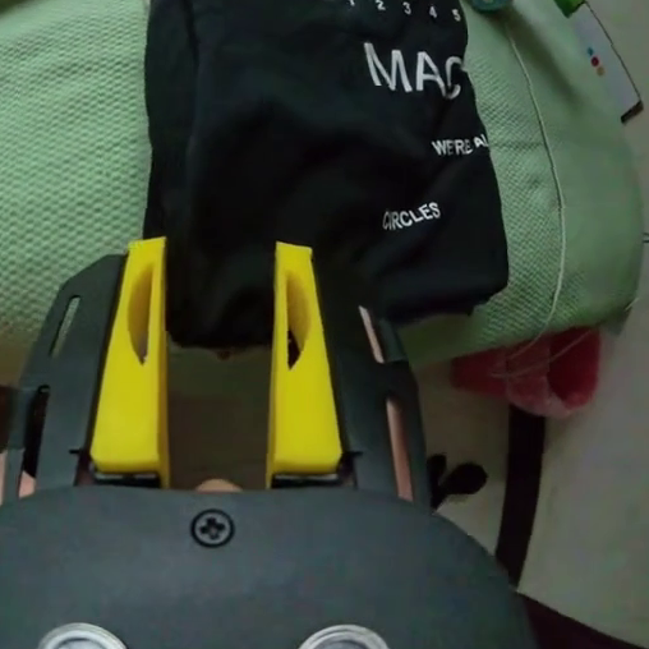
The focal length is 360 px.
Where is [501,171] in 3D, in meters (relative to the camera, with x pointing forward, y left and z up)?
(0.353, -0.202, 0.153)

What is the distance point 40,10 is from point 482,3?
54.9 cm

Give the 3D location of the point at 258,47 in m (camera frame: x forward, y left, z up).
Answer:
(0.185, 0.033, 0.179)

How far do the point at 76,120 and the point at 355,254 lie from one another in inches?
9.07

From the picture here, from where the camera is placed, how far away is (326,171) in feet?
0.70

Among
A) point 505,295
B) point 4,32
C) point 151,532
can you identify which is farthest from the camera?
point 505,295

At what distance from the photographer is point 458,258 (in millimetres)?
269

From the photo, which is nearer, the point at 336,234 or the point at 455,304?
the point at 336,234

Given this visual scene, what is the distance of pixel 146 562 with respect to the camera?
0.04 metres

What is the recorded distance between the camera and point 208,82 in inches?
7.01

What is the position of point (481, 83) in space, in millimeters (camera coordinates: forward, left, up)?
(347, -201, 262)

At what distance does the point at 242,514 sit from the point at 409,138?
0.853 ft

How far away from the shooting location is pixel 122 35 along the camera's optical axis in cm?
19.5

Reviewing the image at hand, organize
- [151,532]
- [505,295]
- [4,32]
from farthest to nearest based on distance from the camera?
[505,295] > [4,32] > [151,532]

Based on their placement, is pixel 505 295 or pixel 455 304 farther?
pixel 505 295

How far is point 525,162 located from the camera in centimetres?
37.0

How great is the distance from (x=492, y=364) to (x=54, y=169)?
0.84 meters

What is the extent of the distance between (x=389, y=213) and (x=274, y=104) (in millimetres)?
106

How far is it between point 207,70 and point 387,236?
162 mm

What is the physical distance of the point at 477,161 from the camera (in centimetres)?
27.4

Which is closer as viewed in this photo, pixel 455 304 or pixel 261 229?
pixel 261 229

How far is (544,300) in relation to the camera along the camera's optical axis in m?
0.40

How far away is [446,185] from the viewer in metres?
0.26
